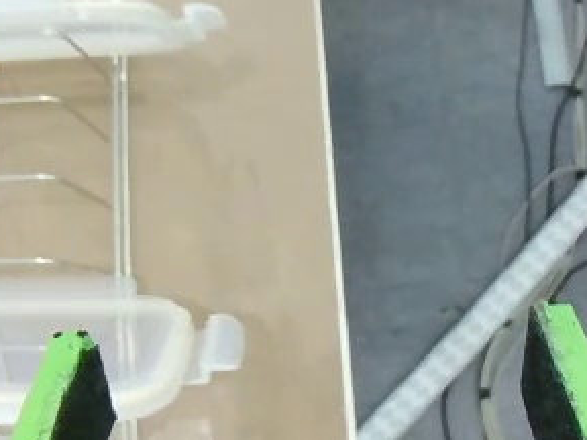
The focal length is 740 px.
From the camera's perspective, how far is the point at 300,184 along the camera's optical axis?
45.2cm

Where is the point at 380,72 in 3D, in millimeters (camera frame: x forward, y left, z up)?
(1522, -180, 309)

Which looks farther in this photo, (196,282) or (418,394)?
(418,394)

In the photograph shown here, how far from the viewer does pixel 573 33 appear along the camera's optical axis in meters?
1.569

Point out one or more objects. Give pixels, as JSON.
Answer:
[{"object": "wire rack", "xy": [29, 182]}]

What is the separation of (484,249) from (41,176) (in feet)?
3.805

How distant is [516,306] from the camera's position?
142.7 cm

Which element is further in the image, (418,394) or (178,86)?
(418,394)

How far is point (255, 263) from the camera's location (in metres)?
0.441

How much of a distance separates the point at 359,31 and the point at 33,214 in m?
1.200

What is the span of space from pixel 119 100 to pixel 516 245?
1165 millimetres

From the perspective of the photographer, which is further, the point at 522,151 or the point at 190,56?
the point at 522,151

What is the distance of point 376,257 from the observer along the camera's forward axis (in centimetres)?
145.5

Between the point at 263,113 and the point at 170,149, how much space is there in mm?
63

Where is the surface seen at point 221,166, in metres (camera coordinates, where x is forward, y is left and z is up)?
(0.452, 0.045, 0.033)

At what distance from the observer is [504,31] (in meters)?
1.562

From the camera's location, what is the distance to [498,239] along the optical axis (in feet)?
4.819

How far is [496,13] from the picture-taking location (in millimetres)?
1570
